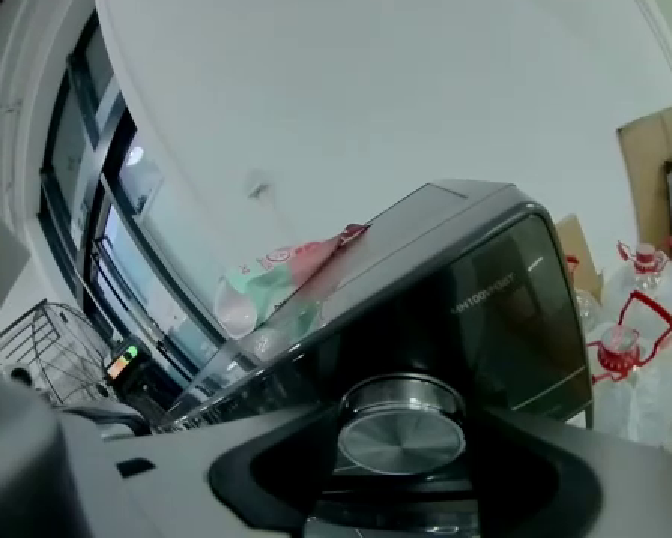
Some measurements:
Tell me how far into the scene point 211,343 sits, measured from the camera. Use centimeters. It's roughly 174.5 cm from the lens.
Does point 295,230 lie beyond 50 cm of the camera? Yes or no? Yes
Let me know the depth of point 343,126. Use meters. 0.722 m from the camera.
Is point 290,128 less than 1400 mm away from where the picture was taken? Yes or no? Yes
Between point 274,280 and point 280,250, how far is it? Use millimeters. It comes to 63 mm.
